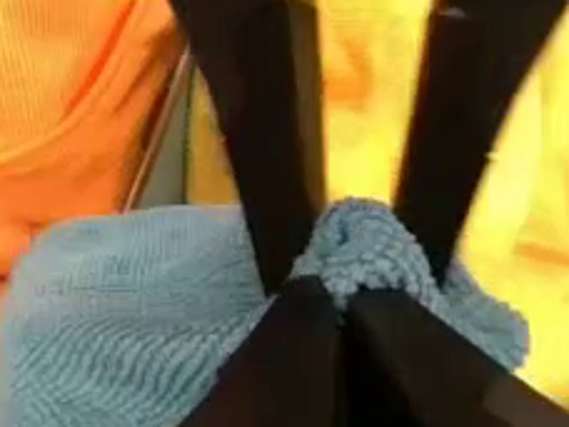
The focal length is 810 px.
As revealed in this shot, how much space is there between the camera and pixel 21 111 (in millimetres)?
276

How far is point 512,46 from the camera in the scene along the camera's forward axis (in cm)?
10.9

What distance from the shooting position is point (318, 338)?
3.28 inches

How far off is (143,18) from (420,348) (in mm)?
251

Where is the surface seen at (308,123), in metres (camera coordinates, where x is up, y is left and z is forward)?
(0.013, -0.003, 0.115)

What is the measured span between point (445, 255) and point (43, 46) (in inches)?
7.69

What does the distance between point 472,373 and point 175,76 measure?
24.7cm

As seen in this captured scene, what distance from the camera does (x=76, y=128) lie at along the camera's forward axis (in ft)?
0.938

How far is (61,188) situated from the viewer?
29.6 cm

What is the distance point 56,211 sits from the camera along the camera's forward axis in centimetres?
30.5

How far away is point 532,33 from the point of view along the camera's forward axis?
0.108m

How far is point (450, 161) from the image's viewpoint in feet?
0.389

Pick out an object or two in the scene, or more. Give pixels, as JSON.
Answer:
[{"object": "towel", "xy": [116, 348]}]

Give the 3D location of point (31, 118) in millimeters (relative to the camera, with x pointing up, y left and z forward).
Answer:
(33, 89, 278)
